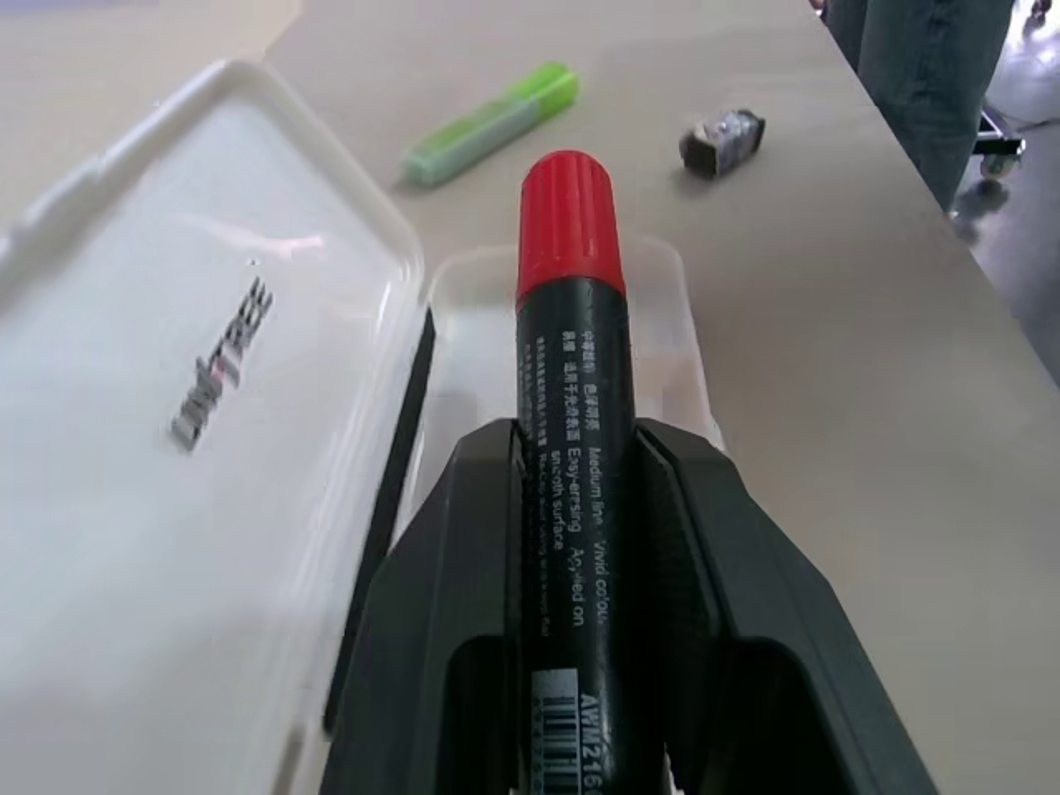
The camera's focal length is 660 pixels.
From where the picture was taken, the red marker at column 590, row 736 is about 6.9cm away.
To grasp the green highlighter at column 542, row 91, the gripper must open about 2.1cm.
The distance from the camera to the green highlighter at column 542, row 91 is 33.3cm.
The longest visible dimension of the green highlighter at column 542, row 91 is 10.4cm.
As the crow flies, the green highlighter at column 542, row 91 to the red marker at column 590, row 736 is 32.7cm.
